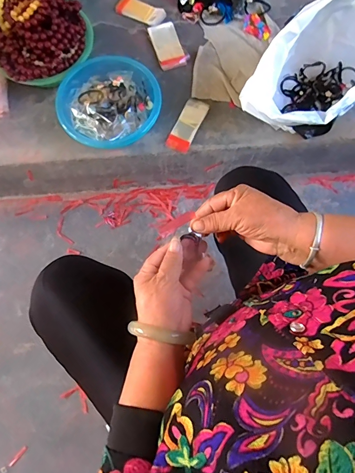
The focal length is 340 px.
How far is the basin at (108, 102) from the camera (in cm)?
78.5
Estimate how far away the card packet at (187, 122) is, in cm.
80.1
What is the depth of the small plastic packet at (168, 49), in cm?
86.6
